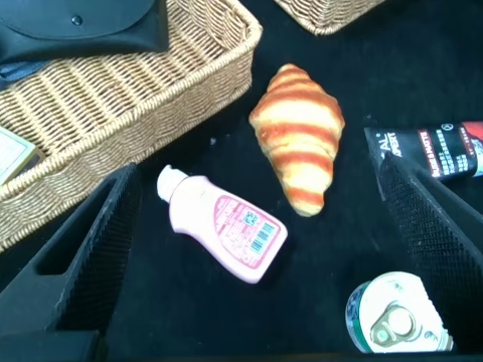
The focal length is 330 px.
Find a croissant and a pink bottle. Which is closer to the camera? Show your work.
Croissant: pixel (297, 122), depth ≈ 27.4 cm
Pink bottle: pixel (242, 234), depth ≈ 24.7 cm
Comparison: 24.7 < 27.4
Closer: pink bottle
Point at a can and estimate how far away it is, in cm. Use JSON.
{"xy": [393, 321], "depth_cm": 22.6}
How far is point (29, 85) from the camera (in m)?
0.314
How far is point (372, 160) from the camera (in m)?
0.312
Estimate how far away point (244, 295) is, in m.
0.258
